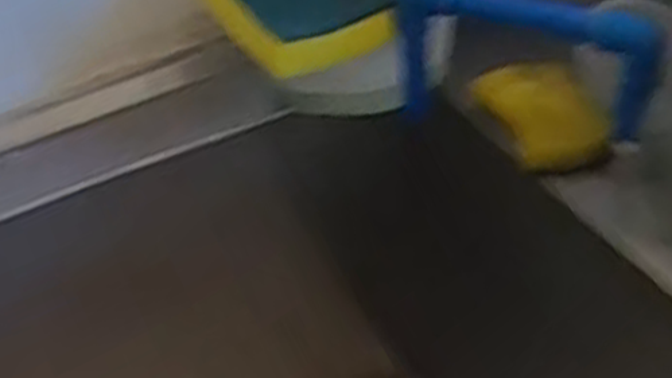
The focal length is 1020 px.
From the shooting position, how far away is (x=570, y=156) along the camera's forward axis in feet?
2.246

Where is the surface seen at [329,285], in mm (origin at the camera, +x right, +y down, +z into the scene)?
(-6, 88, 932)

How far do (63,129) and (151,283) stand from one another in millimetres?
149

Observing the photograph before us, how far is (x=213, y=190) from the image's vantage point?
79.4 centimetres

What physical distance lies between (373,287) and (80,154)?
1.037 ft

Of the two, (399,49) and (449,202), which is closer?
(399,49)

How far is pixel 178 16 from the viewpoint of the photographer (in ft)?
2.616

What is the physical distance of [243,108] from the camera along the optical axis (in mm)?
762

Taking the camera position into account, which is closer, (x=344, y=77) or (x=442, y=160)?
(x=344, y=77)

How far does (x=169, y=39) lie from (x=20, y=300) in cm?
23.2

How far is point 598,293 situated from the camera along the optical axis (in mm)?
973

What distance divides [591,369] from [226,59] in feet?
1.585

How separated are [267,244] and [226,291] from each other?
0.058m

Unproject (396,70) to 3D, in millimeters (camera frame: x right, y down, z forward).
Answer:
(43, -84, 726)

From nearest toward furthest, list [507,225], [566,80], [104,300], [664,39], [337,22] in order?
[664,39] < [337,22] < [566,80] < [104,300] < [507,225]

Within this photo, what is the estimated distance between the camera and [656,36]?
61.0cm

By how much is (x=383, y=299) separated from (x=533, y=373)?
0.183m

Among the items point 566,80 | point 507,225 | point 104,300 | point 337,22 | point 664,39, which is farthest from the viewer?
point 507,225

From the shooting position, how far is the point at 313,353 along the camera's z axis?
0.971 m

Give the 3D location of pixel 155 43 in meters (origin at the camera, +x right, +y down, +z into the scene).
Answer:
(-0.143, -0.115, 0.806)

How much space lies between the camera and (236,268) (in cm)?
87.8

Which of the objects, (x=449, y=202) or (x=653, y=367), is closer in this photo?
(x=449, y=202)

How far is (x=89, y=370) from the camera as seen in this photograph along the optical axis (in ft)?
2.859
